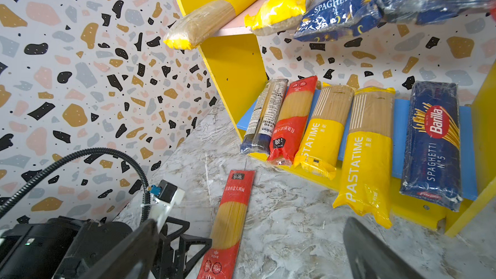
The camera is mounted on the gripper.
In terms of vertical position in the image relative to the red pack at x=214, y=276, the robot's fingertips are further up.
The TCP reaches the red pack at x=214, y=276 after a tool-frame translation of 7.6 cm left, 38.1 cm down and 16.2 cm forward.
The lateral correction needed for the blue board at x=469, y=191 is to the right.
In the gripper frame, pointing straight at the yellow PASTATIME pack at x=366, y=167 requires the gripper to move down.
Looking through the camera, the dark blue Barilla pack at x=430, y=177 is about 27.9 cm away.
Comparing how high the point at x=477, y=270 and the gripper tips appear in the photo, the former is lower.
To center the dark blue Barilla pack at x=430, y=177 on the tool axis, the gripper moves 26.8 cm right and 10.8 cm down.
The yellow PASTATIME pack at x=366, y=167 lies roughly 30.5 cm from the fingertips.
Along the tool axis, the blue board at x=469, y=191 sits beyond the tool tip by 14.7 cm.
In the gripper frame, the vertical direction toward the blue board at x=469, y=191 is down.
